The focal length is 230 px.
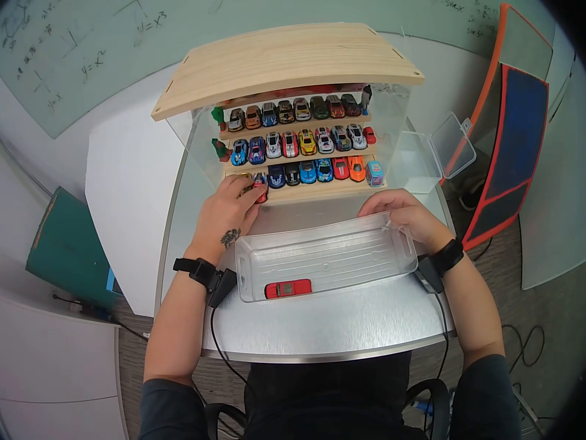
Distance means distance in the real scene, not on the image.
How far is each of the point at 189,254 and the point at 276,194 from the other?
0.194 m

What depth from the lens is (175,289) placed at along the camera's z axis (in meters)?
0.306

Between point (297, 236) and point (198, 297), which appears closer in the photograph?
point (198, 297)

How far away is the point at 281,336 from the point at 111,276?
1121 millimetres

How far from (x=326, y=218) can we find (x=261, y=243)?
126mm

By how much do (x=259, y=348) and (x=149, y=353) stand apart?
0.183 m

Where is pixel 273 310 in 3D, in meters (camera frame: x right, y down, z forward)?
(-0.029, 0.146, 0.344)

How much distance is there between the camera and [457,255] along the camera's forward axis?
0.284 metres

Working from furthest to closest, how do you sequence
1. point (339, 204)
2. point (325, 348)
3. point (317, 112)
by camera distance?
point (339, 204) > point (317, 112) > point (325, 348)

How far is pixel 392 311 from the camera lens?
0.322 meters

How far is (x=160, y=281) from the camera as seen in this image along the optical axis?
38.0 centimetres

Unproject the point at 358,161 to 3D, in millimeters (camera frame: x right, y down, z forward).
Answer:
(128, -112, 410)

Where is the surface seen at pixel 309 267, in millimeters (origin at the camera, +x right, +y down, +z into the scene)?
(28, 78, 368)

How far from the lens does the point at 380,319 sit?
0.319 meters

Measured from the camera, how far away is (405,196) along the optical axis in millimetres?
323

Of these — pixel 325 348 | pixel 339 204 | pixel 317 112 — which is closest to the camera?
pixel 325 348

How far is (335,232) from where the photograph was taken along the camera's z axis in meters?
0.386

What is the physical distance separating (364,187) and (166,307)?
1.329 feet

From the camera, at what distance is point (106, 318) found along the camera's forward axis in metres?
0.975

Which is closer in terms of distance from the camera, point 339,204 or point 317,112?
point 317,112

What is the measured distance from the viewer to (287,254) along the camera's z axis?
1.258 feet

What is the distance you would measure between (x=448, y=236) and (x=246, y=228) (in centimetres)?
33.5

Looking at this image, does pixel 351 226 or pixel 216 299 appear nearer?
pixel 216 299
